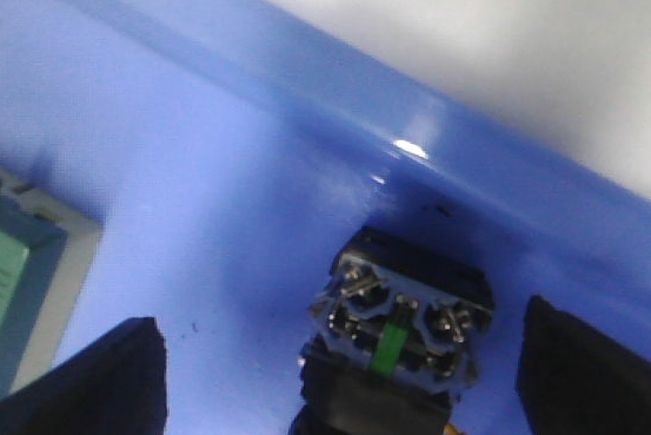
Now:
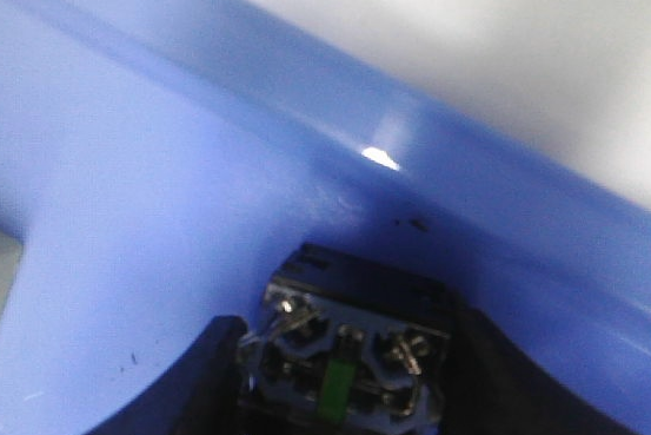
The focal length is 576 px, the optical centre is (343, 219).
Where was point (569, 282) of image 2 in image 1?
[574, 258]
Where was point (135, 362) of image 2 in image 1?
[196, 330]
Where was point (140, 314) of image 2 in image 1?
[201, 287]
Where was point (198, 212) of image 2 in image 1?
[254, 199]
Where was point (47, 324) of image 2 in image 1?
[121, 296]
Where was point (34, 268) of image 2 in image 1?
[111, 247]
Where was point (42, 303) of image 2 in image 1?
[117, 278]
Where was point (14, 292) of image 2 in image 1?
[93, 268]
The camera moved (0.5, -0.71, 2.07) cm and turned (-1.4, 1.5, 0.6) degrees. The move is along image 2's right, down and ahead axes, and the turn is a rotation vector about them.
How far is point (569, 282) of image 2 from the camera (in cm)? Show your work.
Match in image 1: (574, 258)
Lens distortion: small
Without the rotation = (574, 258) rotated by (1.4, -1.5, -0.6) degrees = (557, 241)
Shift in y = 241 - 282 = -41 px
Pixels from centre = 241 - 219 = 22 px
Depth = (focal length · move down - pixels from centre · move ahead) / shift = (576 · (-0.71) - 22 · 2.07) / (-41) = (-408.96 - 45.54) / (-41) = -454.5 / (-41) = 11.1 cm
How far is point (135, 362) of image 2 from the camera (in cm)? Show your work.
Match in image 1: (196, 330)
Lens distortion: small
Without the rotation = (196, 330) rotated by (1.4, -1.5, -0.6) degrees = (182, 318)
Shift in x = 182 - 135 = 47 px
Pixels from centre = 182 - 343 = -161 px
Depth = (focal length · move right - pixels from centre · move ahead) / shift = (576 · 0.5 - (-161) · 2.07) / 47 = (288 - (-333.27)) / 47 = 621.27 / 47 = 13.2 cm
